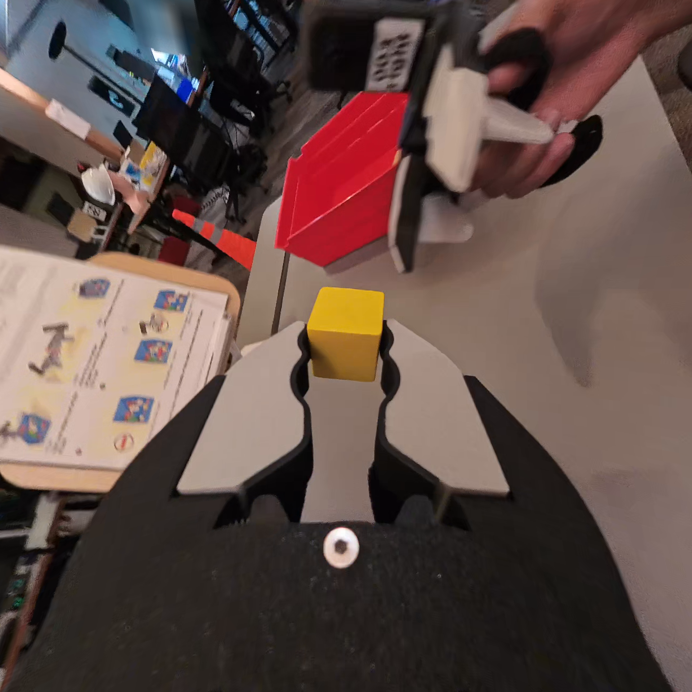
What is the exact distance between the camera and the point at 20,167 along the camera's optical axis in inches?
191.61

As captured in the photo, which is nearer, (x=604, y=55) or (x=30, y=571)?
(x=604, y=55)

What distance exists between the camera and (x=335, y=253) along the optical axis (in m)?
0.51

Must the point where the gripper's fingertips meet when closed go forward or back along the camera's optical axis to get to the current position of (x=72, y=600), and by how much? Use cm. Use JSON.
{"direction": "back", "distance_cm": 9.7}

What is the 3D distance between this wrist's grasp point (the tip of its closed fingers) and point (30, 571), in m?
2.56

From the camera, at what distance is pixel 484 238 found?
1.154 feet

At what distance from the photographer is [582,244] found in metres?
0.28

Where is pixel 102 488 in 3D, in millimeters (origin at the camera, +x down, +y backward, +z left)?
(186, -380, 319)

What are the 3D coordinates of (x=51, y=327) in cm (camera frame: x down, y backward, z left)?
(-2.7, -41.2, 41.7)

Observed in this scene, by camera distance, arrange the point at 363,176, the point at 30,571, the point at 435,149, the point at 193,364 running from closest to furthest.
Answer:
the point at 435,149 → the point at 193,364 → the point at 363,176 → the point at 30,571

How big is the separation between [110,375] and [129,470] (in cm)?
45.3

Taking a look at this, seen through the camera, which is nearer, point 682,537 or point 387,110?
point 682,537

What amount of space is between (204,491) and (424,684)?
0.159 ft

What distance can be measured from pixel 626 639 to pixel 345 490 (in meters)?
0.37

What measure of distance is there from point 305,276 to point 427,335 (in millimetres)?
326

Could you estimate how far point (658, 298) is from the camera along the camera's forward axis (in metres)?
0.23

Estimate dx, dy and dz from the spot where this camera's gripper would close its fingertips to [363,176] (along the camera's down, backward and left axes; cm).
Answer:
(-31.9, -42.0, -3.5)

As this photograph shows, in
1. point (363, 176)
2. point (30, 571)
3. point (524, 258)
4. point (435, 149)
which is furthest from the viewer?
point (30, 571)

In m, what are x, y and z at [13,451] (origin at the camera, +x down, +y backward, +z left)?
(0.132, -0.363, 0.416)

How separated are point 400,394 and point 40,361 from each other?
0.53 metres

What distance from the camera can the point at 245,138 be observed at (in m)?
3.76

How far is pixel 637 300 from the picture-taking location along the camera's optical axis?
0.24 m

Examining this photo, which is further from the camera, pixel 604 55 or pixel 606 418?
pixel 606 418

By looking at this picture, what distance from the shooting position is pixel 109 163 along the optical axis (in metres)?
4.93

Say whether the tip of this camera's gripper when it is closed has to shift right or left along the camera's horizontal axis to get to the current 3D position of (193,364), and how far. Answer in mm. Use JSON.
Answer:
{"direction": "left", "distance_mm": 235}

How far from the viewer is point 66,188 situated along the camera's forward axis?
4979mm

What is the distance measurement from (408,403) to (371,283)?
396 millimetres
